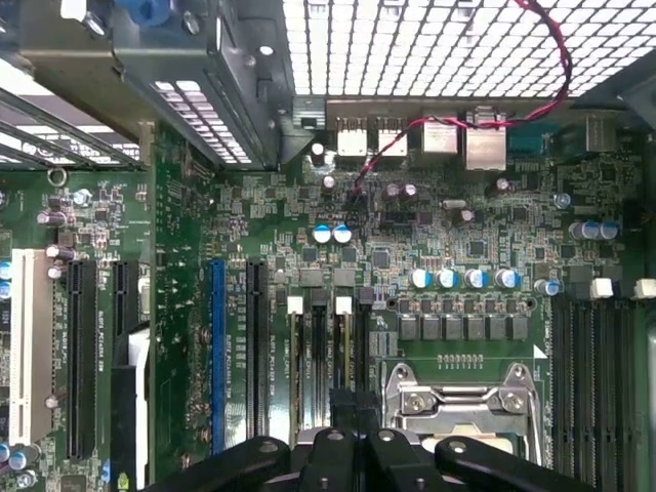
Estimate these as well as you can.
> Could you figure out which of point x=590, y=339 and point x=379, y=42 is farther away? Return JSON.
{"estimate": "point x=590, y=339"}
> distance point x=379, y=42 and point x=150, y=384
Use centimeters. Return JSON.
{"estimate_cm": 12.2}
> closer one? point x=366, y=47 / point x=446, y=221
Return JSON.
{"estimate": "point x=366, y=47"}
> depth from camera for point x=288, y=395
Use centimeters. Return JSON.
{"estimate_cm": 19.0}
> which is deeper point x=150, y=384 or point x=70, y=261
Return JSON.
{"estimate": "point x=70, y=261"}
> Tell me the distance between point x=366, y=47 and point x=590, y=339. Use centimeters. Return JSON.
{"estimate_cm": 16.5}
